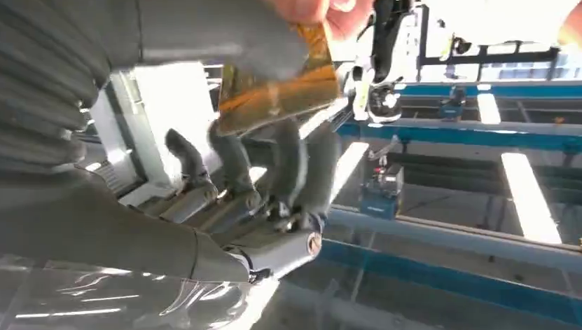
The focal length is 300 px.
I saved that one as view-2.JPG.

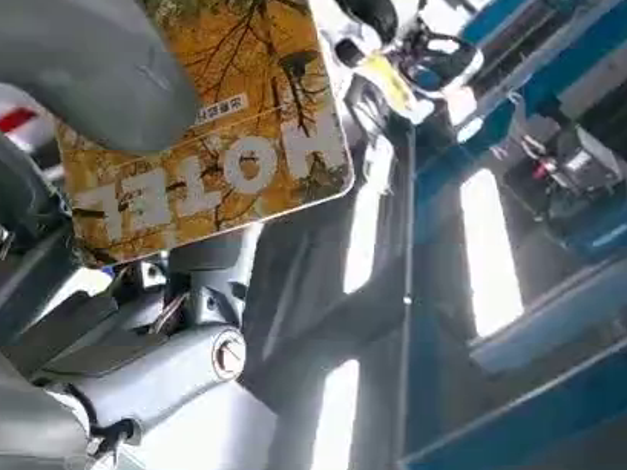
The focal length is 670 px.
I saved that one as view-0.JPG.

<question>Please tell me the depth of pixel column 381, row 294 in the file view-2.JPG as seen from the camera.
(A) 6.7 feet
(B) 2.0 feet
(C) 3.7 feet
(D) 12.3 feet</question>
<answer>(A)</answer>
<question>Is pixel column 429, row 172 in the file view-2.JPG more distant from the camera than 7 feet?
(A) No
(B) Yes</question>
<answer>(B)</answer>
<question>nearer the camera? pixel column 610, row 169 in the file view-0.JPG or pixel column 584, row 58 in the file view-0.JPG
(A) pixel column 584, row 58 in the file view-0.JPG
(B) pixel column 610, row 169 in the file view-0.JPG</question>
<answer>(B)</answer>
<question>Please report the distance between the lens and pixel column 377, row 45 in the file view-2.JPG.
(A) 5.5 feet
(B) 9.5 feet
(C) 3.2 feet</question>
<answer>(A)</answer>
